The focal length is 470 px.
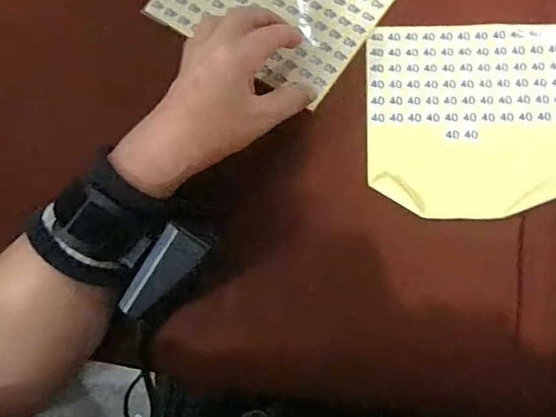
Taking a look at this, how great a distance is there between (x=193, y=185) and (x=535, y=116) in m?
0.25

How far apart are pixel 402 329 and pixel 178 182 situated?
0.18m

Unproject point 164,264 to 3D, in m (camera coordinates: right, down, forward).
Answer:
(-0.067, 0.033, 0.301)

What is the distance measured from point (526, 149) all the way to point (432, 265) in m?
0.11

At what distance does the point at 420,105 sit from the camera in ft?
1.12

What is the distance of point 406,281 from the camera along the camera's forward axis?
325 mm

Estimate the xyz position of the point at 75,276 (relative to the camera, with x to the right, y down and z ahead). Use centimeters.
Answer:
(-11.8, 3.9, 30.1)

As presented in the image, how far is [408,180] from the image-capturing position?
32.7cm

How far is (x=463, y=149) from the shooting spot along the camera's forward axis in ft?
1.08

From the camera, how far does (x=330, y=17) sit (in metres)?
0.36

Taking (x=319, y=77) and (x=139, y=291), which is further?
(x=319, y=77)

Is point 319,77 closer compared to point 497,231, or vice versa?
point 497,231

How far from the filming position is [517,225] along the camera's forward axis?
31.2 centimetres

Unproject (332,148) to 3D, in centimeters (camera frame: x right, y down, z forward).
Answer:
(4.1, -4.5, 34.1)

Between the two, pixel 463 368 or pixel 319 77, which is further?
pixel 319 77

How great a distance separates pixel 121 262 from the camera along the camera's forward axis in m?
0.31

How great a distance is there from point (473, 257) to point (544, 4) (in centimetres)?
22.6

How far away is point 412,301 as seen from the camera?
0.32 meters

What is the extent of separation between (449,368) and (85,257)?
0.797ft

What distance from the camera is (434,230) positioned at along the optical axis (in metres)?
0.32

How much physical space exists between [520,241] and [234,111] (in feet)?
0.70
